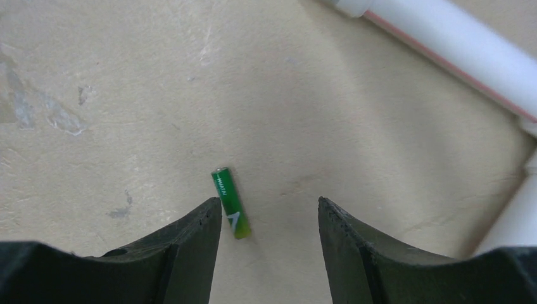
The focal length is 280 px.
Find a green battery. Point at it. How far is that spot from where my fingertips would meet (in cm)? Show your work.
Where the fingertips would meet: at (270, 204), depth: about 14.8 cm
Green battery: at (222, 178), depth: about 16.4 cm
Ahead = object depth - fingertip depth = 16.4 - 14.8 = 1.6 cm
Right of the fingertips: about -2.8 cm
Down from the fingertips: about -1.2 cm
Total distance = sqrt(ahead^2 + right^2 + down^2) = sqrt(1.6^2 + (-2.8)^2 + (-1.2)^2) = 3.4 cm
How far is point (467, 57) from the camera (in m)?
0.142
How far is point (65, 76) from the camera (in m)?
0.153
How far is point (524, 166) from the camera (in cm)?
17.5
